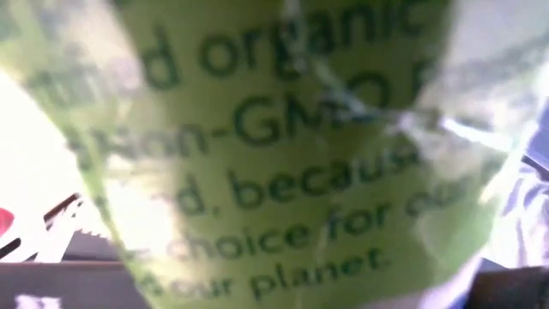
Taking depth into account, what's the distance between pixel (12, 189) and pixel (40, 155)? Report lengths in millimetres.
About 45 millimetres.
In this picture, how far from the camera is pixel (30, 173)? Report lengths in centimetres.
32.2 centimetres.
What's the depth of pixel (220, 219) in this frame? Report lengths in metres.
About 0.057 metres.
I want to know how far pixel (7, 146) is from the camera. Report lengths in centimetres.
Depth: 28.6 centimetres.
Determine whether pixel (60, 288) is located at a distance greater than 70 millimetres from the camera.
No
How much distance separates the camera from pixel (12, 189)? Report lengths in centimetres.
Depth: 30.4 centimetres.
